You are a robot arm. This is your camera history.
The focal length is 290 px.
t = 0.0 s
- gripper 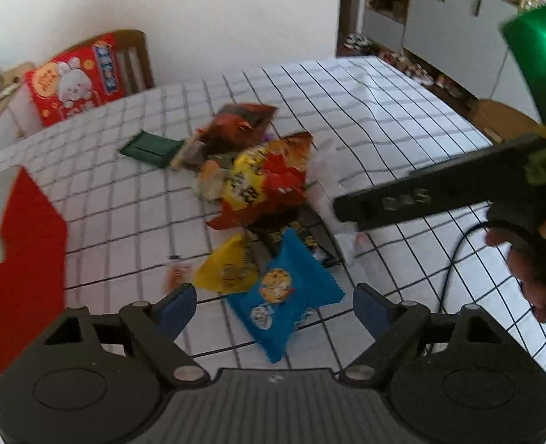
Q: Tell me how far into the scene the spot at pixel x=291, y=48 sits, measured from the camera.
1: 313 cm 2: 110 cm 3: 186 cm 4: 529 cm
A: 2
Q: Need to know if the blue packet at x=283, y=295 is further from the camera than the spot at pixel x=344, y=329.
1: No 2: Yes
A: 1
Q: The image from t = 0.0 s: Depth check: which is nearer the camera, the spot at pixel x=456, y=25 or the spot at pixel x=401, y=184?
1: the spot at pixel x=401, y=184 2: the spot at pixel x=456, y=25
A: 1
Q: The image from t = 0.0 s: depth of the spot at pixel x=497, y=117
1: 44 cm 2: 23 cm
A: 1
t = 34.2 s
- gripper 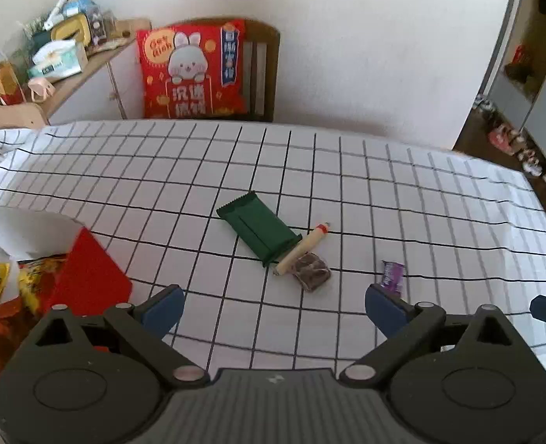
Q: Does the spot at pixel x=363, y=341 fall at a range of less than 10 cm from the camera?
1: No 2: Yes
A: 1
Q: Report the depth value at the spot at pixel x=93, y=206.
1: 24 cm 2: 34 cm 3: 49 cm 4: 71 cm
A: 2
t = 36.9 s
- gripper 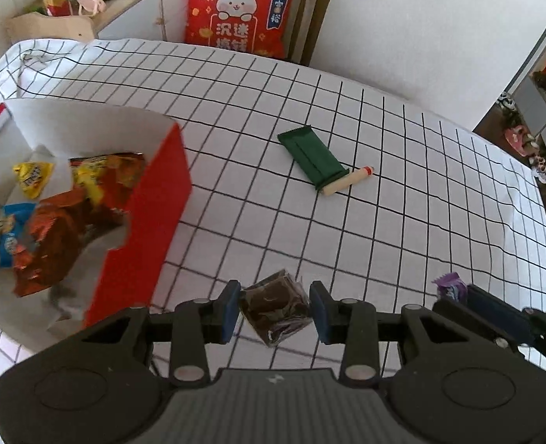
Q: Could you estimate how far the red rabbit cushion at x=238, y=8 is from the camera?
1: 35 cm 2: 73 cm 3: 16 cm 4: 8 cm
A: 2
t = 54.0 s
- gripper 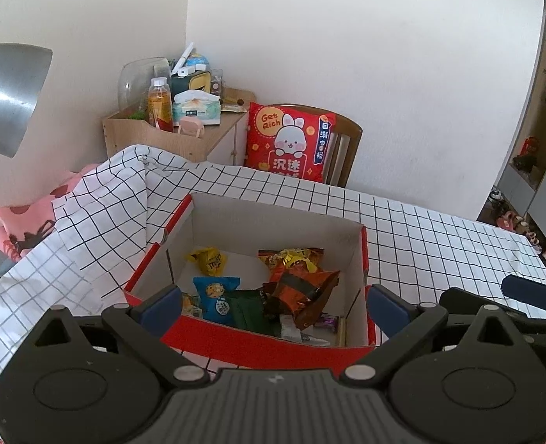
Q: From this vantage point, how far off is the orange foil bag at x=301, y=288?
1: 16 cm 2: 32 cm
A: 2
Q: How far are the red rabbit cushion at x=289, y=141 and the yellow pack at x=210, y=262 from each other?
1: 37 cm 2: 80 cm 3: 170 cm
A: 2
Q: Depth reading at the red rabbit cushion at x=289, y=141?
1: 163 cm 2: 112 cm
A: 2
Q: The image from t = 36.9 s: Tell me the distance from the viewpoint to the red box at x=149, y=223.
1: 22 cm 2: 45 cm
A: 1
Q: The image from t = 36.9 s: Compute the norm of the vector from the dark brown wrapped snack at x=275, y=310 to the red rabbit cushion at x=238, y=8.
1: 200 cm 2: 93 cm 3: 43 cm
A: 2
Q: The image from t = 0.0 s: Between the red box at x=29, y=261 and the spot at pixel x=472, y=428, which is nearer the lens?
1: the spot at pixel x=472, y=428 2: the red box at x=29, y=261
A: 1
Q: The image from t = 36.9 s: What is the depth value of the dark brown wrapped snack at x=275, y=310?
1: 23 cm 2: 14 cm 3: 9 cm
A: 2
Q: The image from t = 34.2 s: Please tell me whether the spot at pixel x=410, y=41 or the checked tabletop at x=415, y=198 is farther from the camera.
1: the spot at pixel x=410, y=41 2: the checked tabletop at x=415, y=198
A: 1
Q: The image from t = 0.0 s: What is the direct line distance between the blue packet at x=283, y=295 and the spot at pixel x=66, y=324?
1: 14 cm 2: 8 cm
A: 1
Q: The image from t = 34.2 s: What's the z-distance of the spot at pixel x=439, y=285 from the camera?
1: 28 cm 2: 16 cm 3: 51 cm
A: 1
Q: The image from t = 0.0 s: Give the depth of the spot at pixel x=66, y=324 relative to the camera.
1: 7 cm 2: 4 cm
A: 1
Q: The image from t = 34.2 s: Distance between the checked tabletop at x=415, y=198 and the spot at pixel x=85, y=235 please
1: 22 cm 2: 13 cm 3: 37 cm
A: 3
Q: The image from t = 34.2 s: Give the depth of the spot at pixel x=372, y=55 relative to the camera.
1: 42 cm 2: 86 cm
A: 2
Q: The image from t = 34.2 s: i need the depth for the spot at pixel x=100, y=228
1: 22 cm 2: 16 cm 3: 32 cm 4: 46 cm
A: 3
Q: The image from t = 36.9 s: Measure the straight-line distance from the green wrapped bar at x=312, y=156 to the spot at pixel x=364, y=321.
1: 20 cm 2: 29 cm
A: 2
